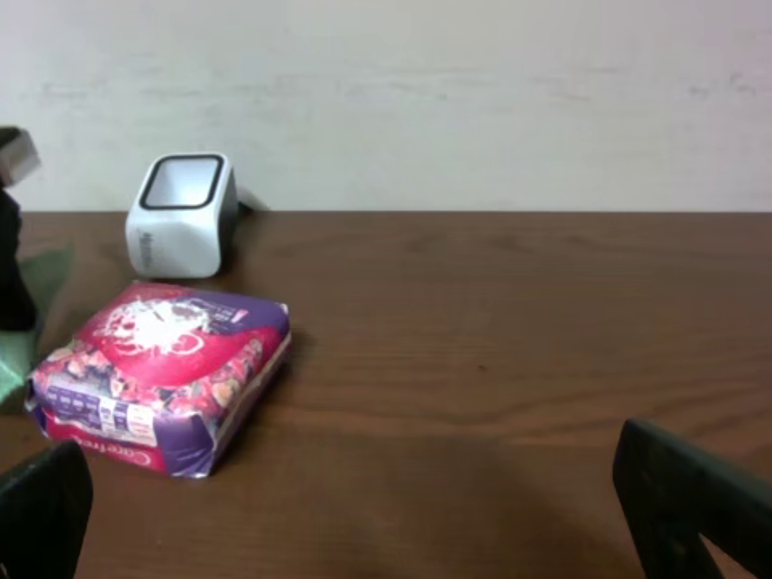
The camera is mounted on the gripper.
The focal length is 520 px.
Must the end effector translate rightward to align with the pink-and-purple packet? Reply YES or NO. Answer: NO.
Given the gripper's current pointing direction, how far ahead of the fingertips is the pink-and-purple packet? Reply in plain English. Answer: About 0.160 meters, forward only.
